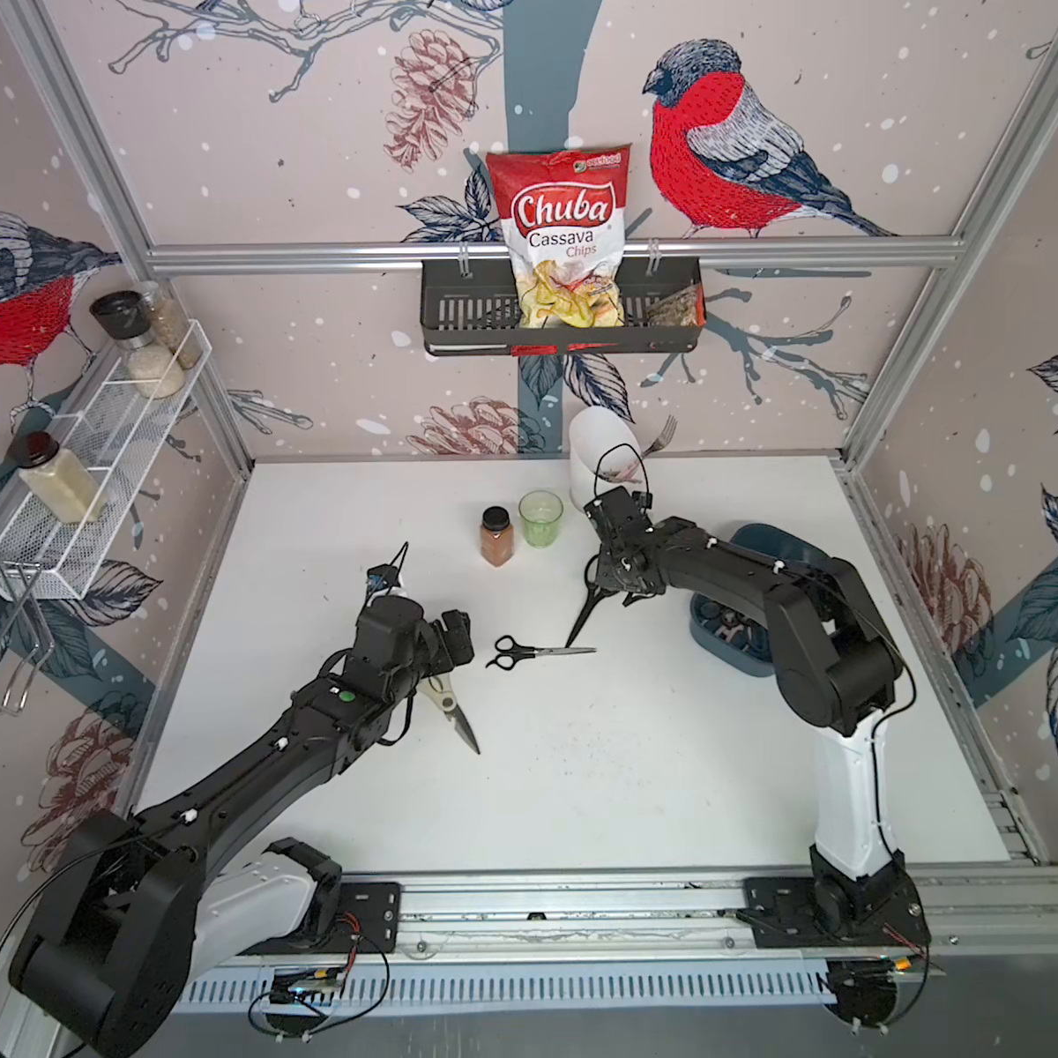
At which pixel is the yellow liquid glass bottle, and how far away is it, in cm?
(59, 479), 67.3 cm
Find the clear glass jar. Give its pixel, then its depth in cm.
(169, 319), 86.3 cm
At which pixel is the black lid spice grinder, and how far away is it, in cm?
(125, 317), 78.7 cm
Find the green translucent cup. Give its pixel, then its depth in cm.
(540, 511), 109.0 cm
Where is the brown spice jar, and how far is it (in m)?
(497, 528), 1.005 m
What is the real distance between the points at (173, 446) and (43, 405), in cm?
27.8
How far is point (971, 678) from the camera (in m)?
0.969
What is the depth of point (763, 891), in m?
0.756
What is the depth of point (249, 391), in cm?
116.6
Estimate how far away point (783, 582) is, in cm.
58.8
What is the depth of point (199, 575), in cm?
112.6
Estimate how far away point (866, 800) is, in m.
0.602
